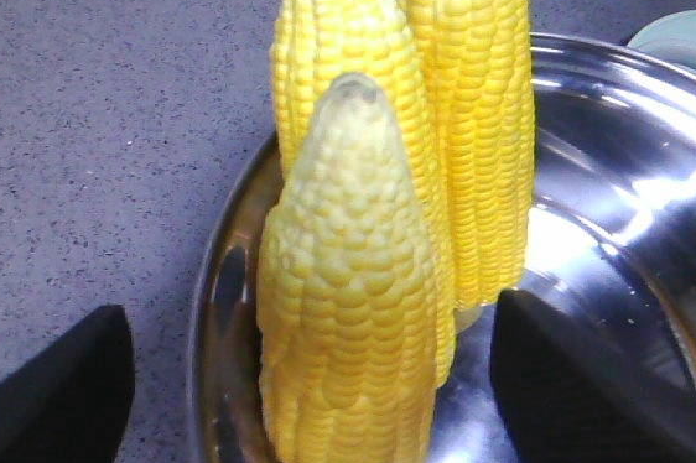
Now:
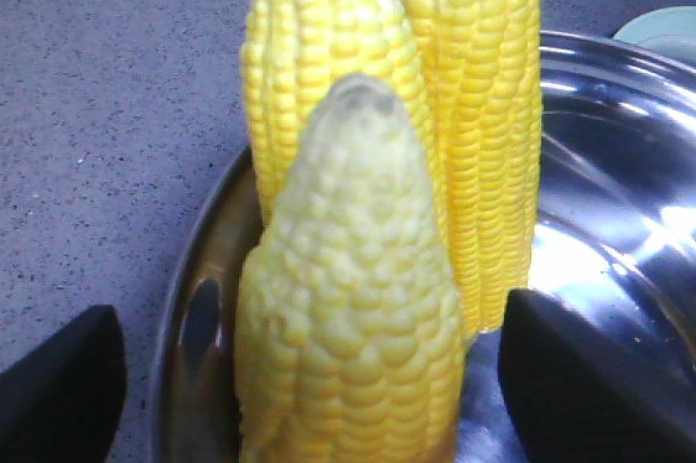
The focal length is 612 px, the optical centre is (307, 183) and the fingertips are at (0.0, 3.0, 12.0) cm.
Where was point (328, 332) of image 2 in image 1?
[325, 266]
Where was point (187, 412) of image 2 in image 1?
[218, 357]
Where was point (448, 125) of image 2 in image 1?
[447, 116]
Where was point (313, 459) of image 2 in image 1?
[314, 369]
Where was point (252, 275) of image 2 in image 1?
[271, 225]
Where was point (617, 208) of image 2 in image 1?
[607, 193]
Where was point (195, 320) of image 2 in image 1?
[225, 280]
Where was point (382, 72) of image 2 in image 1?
[384, 70]
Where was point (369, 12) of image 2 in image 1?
[374, 21]
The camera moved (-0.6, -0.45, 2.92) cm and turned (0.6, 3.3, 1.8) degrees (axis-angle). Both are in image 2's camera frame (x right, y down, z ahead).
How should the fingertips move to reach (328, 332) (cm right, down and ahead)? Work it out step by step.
In image 1: (325, 266)
Lens distortion: small
Without the rotation = (325, 266) rotated by (-0.6, -3.3, -1.8) degrees = (292, 272)
Parallax in y = 272 - 332 = -60 px
Pixels from centre = 272 - 183 = 89 px
Depth = (focal length · move down - pixels from centre · move ahead) / parallax = (612 · (-0.45) - 89 · 2.92) / (-60) = (-275.4 - 259.88) / (-60) = -535.28 / (-60) = 8.9 cm
Right of the camera = (x - centre x) · depth / focal length = (328 - 307) · 8.9 / 612 = 0.3 cm
Down from the camera = (y - centre y) · depth / focal length = (332 - 183) · 8.9 / 612 = 2.2 cm
From the fingertips = (right, down, depth) - fingertips = (0.3, 2.2, 8.9) - (0.0, 3.0, 12.0) = (0.3, -0.8, -3.1) cm
Would closing now pinch that exact spot? no
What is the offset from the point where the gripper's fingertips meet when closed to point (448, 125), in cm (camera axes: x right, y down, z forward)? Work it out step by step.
In image 1: (447, 116)
Lens distortion: small
Without the rotation = (447, 116) rotated by (-0.6, -3.3, -1.8) degrees = (408, 119)
Parallax in x = 408 - 448 = -40 px
Pixels from centre = 408 - 307 = 101 px
Depth = (focal length · move right - pixels from centre · move ahead) / parallax = (612 · (-0.6) - 101 · 2.92) / (-40) = (-367.2 - 294.92) / (-40) = -662.12 / (-40) = 16.6 cm
Right of the camera = (x - centre x) · depth / focal length = (448 - 307) · 16.6 / 612 = 3.8 cm
Down from the camera = (y - centre y) · depth / focal length = (125 - 183) · 16.6 / 612 = -1.6 cm
From the fingertips = (right, down, depth) - fingertips = (3.8, -1.6, 16.6) - (0.0, 3.0, 12.0) = (3.8, -4.6, 4.6) cm
Would closing now pinch that exact spot? no
